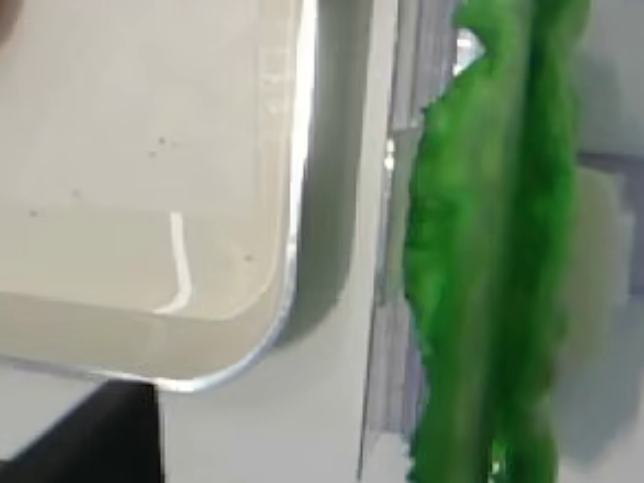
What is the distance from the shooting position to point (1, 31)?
279mm

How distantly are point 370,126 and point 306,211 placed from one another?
0.088 feet

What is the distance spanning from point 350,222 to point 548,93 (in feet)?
0.358

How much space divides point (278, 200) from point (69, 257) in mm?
59

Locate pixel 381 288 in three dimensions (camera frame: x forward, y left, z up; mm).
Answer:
(271, -15, -12)

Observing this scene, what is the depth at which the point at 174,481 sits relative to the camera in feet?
0.966

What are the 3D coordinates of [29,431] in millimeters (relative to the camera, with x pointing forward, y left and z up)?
(301, 79, -52)

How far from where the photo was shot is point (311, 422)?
0.922ft

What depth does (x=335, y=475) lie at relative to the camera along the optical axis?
0.282 m

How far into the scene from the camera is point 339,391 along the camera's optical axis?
278mm

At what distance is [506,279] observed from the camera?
15.2 cm

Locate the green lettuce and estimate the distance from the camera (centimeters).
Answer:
(491, 244), 14.2 centimeters

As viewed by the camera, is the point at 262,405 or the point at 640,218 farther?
the point at 262,405

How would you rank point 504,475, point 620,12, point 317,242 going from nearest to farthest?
point 504,475, point 620,12, point 317,242

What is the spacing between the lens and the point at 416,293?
0.461 ft

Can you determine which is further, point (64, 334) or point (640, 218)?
point (64, 334)

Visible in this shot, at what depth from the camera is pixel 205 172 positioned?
27.3cm
